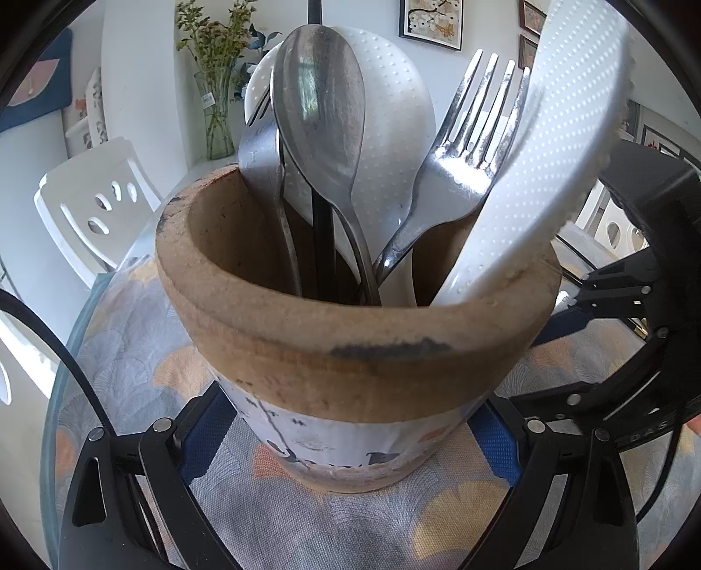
Input: Which is farther from the spot the photo was taken from, the tan wooden utensil holder at pixel (350, 350) or the surface at (274, 190)?
Output: the surface at (274, 190)
Input: Please verify whether the lens is less than 30 cm from the surface at (458, 457).
Output: yes
Input: Let me know the depth of the surface at (217, 418).
Output: 8.3 cm
Input: Tell which is farther away: the surface at (181, 154) or the surface at (124, 338).
Output: the surface at (181, 154)
Input: What depth does the camera see the surface at (231, 129) at?
Output: 66.6 cm
Input: What's the range from the camera to the surface at (185, 113)?
Output: 51.4 cm
